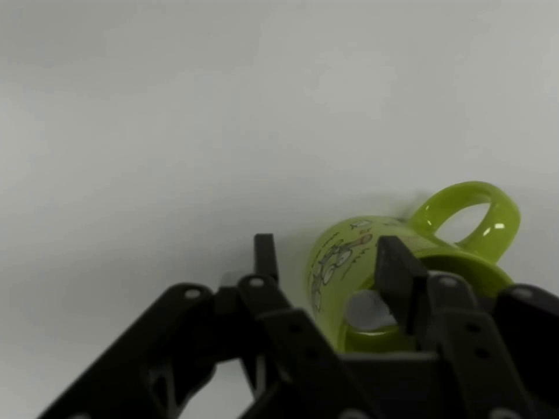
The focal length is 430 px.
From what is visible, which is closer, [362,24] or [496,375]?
[496,375]

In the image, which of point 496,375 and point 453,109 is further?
point 453,109

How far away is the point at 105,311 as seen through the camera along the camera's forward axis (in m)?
0.271

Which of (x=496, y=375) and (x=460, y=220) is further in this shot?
(x=460, y=220)

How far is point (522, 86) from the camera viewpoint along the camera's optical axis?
0.904ft

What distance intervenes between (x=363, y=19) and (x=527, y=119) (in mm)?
121

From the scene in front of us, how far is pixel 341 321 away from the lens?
185 millimetres

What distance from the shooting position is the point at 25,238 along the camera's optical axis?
25.9 cm

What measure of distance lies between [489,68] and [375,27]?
0.249ft

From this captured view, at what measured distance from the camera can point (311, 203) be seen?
0.899 feet

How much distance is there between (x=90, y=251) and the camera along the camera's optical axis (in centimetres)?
26.4

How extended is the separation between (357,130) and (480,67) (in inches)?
3.27

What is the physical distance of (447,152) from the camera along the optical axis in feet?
0.910

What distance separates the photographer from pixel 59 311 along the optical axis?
10.56 inches

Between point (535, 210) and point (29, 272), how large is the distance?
32.9cm

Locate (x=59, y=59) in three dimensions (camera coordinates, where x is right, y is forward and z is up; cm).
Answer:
(-13.0, 24.5, 8.9)

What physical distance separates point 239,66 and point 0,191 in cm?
16.6

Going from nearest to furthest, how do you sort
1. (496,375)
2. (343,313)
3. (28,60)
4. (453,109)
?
(496,375) → (343,313) → (28,60) → (453,109)

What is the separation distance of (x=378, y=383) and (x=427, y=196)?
209 millimetres

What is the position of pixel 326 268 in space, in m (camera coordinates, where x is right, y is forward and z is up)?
(0.025, 0.229, -0.031)

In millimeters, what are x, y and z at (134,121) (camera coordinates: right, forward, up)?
(-88, 255, 54)

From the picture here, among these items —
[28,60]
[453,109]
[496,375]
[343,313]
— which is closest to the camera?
[496,375]

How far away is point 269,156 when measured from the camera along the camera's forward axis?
26.7cm
